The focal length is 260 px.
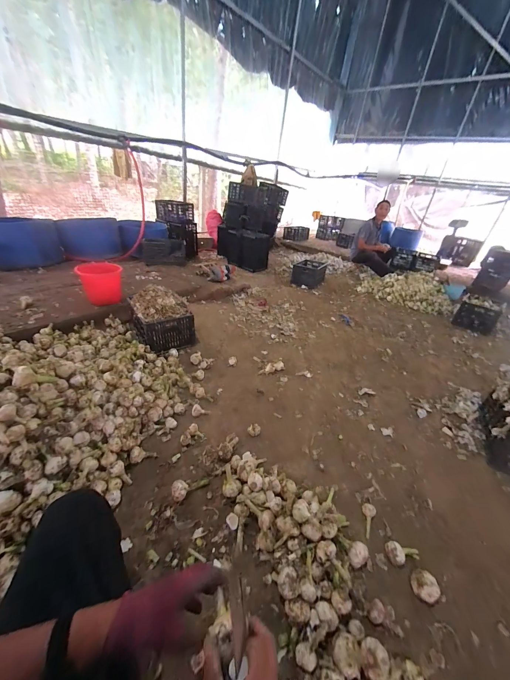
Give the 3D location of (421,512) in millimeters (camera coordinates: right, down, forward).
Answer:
(635, 655, 983)

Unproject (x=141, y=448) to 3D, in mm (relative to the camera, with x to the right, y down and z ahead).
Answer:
(-472, 451, 1077)

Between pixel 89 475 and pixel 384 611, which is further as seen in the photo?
pixel 89 475

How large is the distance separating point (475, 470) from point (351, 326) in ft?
4.671

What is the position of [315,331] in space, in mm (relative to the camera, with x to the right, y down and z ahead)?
(517, -71, 2210)

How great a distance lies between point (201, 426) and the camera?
4.127ft

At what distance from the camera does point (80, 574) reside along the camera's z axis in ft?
1.654

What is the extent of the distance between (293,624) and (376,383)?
4.196 feet

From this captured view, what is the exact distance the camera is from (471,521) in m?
0.992

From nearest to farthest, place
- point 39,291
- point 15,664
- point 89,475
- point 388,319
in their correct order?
point 15,664 → point 89,475 → point 39,291 → point 388,319

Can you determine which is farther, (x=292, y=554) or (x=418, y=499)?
(x=418, y=499)

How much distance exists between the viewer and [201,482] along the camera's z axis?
997mm

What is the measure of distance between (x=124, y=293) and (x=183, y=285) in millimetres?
580

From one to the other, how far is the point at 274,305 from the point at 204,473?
189.2 centimetres

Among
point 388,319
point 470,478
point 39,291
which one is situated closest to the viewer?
point 470,478

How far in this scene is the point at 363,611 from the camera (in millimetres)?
743

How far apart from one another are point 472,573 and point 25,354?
2.146 m

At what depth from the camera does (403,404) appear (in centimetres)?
153.3

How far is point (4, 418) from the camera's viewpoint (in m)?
0.821

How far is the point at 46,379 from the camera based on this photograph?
1.001m

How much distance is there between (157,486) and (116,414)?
1.139ft

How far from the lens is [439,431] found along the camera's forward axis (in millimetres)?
1354

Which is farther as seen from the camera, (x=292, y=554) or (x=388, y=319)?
(x=388, y=319)
